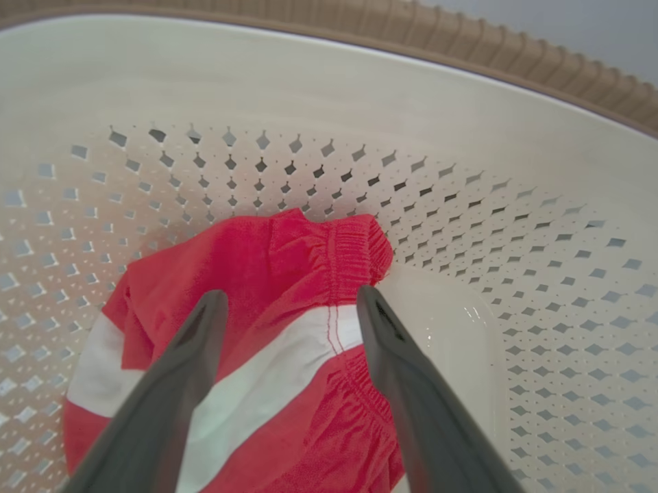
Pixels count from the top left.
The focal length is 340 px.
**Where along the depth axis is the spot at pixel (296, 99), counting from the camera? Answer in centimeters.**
11.6 cm

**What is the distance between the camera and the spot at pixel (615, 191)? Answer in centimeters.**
13.7 cm

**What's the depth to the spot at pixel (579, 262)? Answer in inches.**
6.5 in

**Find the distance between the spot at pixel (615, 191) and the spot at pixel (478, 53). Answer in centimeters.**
8.4 cm

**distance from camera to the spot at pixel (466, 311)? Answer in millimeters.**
218 mm

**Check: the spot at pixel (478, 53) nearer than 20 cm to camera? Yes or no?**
yes

